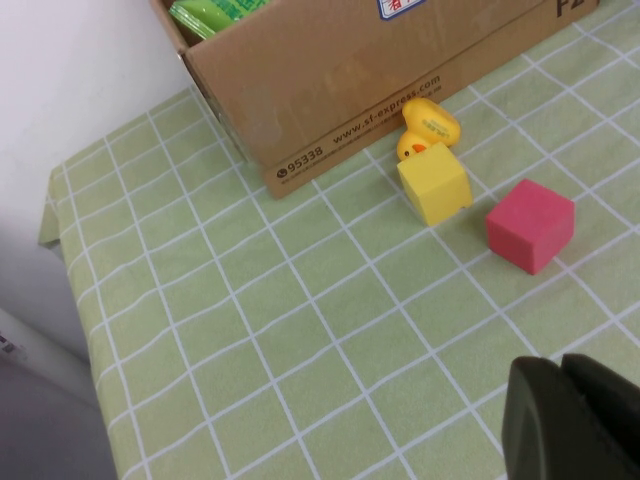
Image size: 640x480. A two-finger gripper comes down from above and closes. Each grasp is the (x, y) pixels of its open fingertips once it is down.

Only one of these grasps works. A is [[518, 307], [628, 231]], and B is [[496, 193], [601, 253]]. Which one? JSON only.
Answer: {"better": "B", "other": "slips"}

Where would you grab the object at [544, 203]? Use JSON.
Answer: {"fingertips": [[471, 235], [594, 236]]}

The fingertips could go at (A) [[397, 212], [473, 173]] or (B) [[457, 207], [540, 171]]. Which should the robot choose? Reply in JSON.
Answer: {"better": "A", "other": "finger_hits_object"}

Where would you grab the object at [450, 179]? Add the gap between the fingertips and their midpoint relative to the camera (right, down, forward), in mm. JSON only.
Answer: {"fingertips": [[399, 212], [473, 176]], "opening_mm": 60, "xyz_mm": [88, -39, 442]}

